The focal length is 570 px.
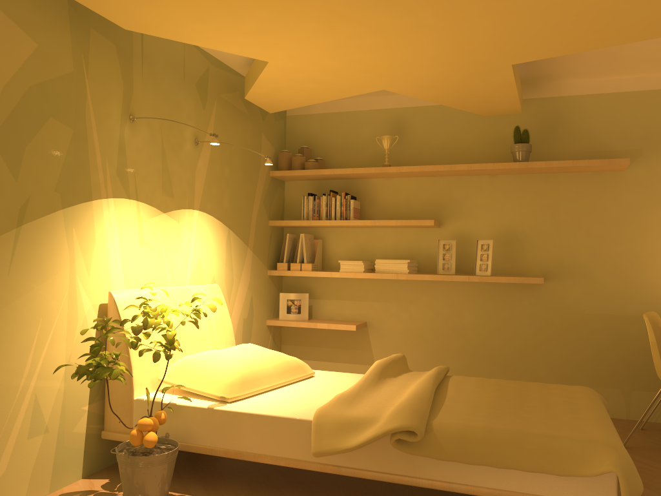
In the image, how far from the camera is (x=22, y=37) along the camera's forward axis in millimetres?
2381

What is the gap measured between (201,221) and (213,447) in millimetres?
1558

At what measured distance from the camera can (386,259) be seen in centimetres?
459

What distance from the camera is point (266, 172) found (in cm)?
457

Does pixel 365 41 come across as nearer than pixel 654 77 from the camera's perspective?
Yes

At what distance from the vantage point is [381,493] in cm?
263

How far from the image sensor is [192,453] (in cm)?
311

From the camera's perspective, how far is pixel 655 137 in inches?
157

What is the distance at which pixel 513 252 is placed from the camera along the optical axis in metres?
4.27

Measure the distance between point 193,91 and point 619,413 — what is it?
11.8ft

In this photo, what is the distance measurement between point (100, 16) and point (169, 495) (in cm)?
229

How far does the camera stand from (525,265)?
13.9 feet

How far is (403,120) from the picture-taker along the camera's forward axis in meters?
4.58

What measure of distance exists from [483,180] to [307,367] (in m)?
2.05

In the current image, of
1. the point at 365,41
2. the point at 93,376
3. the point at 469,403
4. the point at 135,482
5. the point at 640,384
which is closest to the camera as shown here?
the point at 93,376

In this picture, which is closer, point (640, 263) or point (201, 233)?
point (201, 233)

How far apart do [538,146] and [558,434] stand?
103 inches

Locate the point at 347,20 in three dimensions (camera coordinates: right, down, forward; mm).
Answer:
(78, -1032, 2603)

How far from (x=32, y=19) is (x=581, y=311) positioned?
3772mm

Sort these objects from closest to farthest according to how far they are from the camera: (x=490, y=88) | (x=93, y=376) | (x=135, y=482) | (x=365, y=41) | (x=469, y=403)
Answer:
(x=93, y=376), (x=135, y=482), (x=469, y=403), (x=365, y=41), (x=490, y=88)

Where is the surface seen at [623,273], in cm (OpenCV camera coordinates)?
(206, 18, 402)

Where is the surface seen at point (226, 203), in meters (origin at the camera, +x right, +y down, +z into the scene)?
(-0.72, -0.31, 3.97)

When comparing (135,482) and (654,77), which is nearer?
(135,482)
